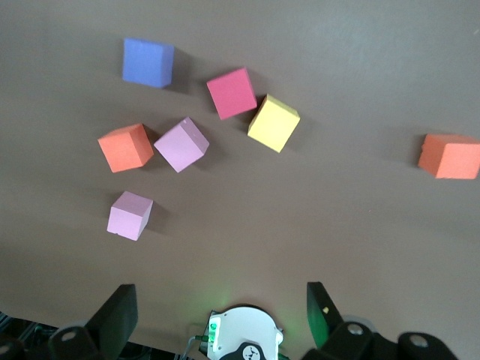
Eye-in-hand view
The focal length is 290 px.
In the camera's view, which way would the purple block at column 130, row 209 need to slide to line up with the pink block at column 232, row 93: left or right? right
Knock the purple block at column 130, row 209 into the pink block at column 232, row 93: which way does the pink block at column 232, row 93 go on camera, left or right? right
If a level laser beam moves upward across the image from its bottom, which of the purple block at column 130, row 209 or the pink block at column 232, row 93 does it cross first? the purple block
